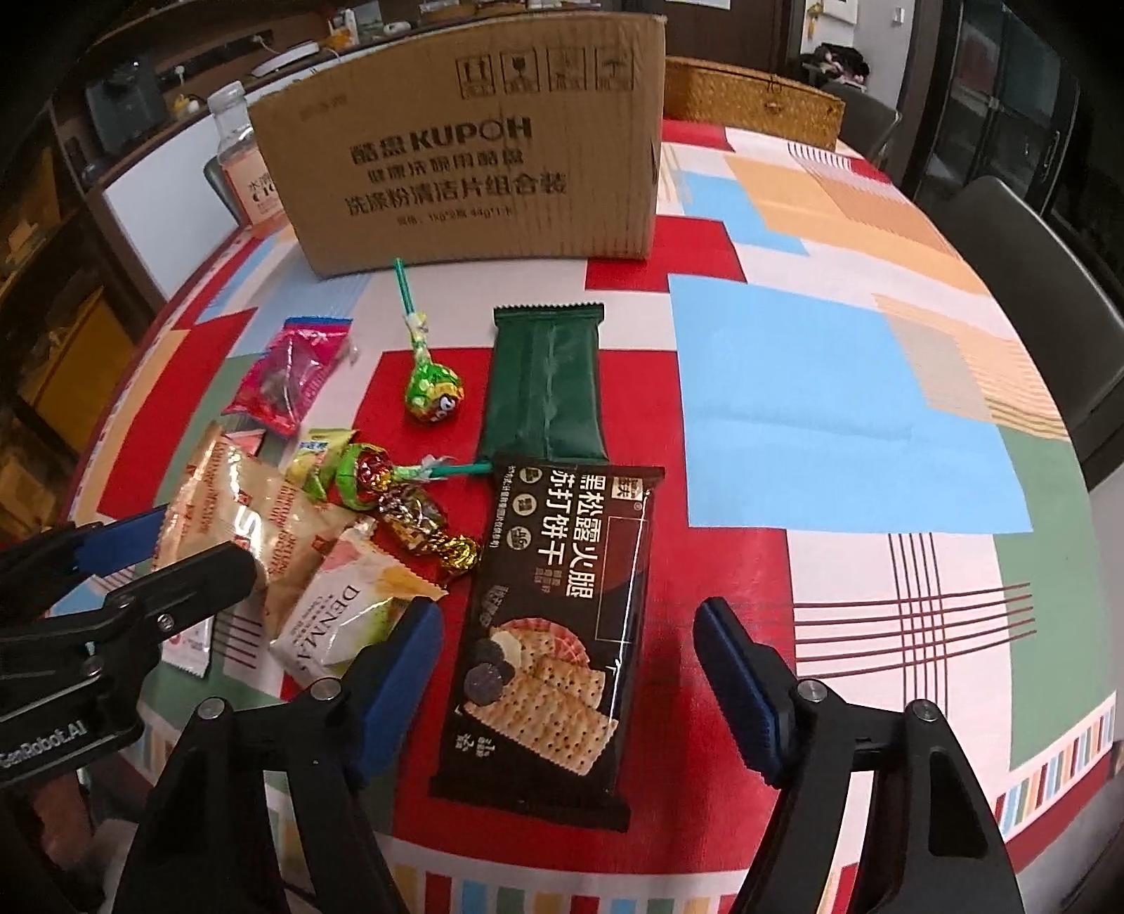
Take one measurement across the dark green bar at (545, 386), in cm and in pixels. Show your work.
Real span ≈ 4.7 cm
Opposite edges: (488, 388), (598, 385)
Span in pixels = sqrt((598 - 488)^2 + (388 - 385)^2) = 110 px
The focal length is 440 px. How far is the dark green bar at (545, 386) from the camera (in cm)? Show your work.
Depth = focal length * real span / span in pixels = 440 * 4.7 / 110 = 18.8 cm
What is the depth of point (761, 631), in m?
0.14
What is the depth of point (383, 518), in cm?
16.1
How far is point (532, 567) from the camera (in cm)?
13.4
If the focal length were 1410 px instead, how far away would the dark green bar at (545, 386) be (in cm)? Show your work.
Depth = focal length * real span / span in pixels = 1410 * 4.7 / 110 = 60.2 cm
